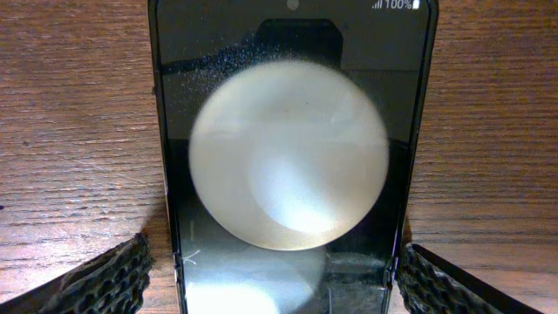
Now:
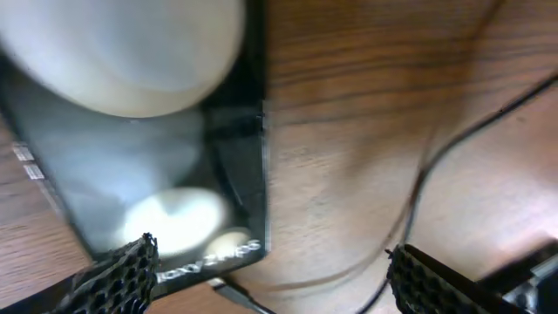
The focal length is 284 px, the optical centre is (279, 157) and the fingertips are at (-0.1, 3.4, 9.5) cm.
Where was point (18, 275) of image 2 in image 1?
out of view
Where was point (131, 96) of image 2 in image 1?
[267, 230]
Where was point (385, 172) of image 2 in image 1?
out of view
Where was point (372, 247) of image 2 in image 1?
out of view
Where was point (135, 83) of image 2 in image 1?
[274, 220]
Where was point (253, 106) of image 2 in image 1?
[381, 259]
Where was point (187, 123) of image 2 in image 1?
[308, 262]
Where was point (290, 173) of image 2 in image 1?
out of view
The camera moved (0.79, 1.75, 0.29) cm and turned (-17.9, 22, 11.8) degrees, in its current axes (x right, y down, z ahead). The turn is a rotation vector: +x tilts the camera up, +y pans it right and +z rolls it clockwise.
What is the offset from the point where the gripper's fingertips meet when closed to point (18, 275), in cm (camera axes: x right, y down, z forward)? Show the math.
Match in image 1: out of view, so can't triangulate
Depth ≈ 10.2 cm
Right of the camera = (x - centre x) · depth / focal length = (18 - 279) · 10.2 / 284 = -9.4 cm
Down from the camera = (y - centre y) · depth / focal length = (275 - 157) · 10.2 / 284 = 4.2 cm
From the fingertips = (right, down, depth) - fingertips = (-9.4, 4.2, 10.2) - (-0.1, 3.4, 9.5) = (-9.3, 0.8, 0.7) cm
Is that point where the fingertips would close? no
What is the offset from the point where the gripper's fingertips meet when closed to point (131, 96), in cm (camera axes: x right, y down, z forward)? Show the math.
Match in image 1: (267, 230)
Lens distortion: small
With the camera's turn undone = (267, 230) rotated by (17.9, -22, -11.8) degrees = (160, 154)
Parallax in y = 154 - 96 = 58 px
Pixels from centre = 154 - 157 = -3 px
Depth = (focal length · move down - pixels from centre · move ahead) / parallax = (284 · 1.75 - (-3) · 0.29) / 58 = (497 - (-0.87)) / 58 = 497.87 / 58 = 8.6 cm
Right of the camera = (x - centre x) · depth / focal length = (131 - 279) · 8.6 / 284 = -4.5 cm
Down from the camera = (y - centre y) · depth / focal length = (96 - 157) · 8.6 / 284 = -1.8 cm
From the fingertips = (right, down, depth) - fingertips = (-4.5, -1.8, 8.6) - (-0.1, 3.4, 9.5) = (-4.4, -5.2, -0.9) cm
Is that point where the fingertips would close? no
